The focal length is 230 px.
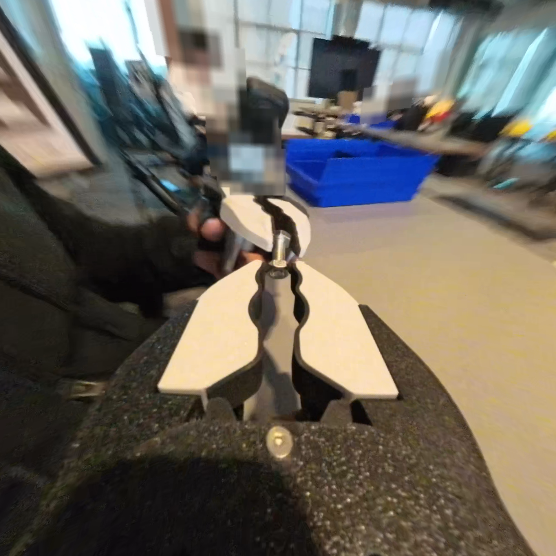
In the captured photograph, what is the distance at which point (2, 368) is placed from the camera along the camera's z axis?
0.370 ft

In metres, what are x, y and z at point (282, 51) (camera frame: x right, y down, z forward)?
(0.088, -4.734, 4.867)

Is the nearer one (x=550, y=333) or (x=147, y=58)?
(x=550, y=333)

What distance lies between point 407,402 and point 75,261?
35.7cm

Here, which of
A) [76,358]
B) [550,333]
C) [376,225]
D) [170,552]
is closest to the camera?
[170,552]

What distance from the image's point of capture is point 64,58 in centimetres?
272.7

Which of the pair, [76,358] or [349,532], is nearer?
[349,532]

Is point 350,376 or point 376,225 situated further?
point 376,225

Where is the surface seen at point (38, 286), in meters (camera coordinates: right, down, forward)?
(-0.151, 0.005, 0.147)

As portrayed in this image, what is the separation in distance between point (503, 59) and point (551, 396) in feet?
25.059

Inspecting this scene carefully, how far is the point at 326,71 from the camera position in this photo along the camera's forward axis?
4.734 meters

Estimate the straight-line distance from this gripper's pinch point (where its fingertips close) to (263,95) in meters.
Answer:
0.153

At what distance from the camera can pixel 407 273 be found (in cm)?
33.7

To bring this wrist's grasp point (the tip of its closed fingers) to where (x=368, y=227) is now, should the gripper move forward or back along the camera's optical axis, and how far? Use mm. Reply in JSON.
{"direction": "forward", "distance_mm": 309}

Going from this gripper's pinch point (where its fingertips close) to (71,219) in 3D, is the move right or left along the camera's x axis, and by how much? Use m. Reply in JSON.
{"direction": "left", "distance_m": 0.255}

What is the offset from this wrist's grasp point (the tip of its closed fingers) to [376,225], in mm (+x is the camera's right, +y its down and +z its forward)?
(193, -92, 314)

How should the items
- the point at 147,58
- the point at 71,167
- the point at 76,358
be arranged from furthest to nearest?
the point at 147,58, the point at 71,167, the point at 76,358

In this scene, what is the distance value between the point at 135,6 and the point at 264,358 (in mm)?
5652

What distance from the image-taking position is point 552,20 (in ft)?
13.503

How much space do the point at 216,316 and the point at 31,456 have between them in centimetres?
11.7

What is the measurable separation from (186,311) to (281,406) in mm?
137

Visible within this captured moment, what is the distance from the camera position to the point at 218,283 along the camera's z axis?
102mm

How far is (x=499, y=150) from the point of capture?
376.1 centimetres

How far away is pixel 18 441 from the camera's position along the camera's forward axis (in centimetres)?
10.7

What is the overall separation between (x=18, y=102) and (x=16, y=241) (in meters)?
0.525

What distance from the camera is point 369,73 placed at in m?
4.740

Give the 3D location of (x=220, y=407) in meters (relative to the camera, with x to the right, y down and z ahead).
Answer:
(-0.014, 0.032, 0.058)
